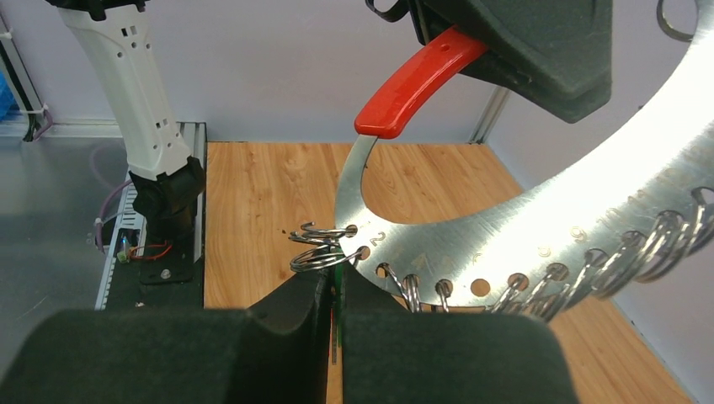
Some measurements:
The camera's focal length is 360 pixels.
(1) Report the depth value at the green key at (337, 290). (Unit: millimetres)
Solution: 91 millimetres
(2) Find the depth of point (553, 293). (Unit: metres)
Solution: 0.088 metres
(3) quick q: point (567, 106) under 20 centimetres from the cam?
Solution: yep
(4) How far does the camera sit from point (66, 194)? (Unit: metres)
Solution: 0.597 metres
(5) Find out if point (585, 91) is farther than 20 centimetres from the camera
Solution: nope
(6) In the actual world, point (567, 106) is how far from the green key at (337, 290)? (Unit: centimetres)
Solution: 8.1 centimetres
